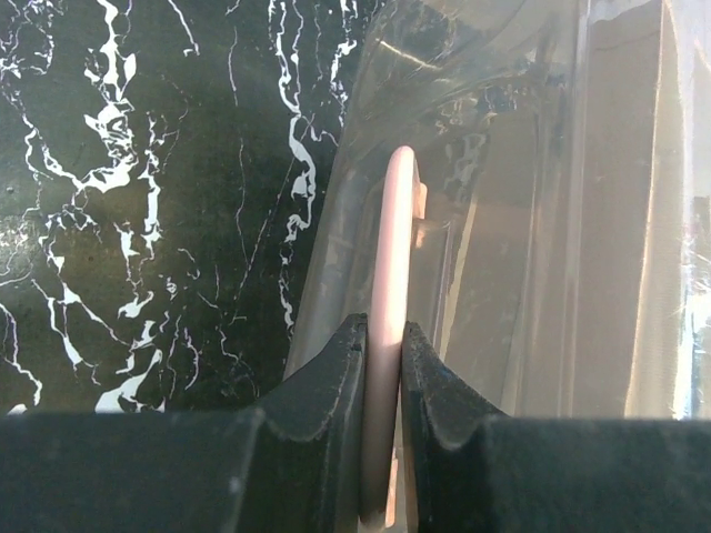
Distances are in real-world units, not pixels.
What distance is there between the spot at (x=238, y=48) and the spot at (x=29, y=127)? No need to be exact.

roughly 14 centimeters

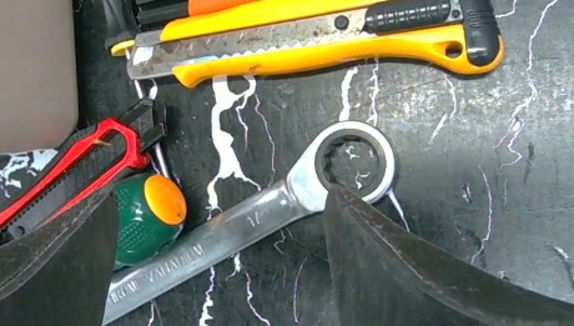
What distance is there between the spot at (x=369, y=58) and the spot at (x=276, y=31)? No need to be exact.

roughly 4 centimeters

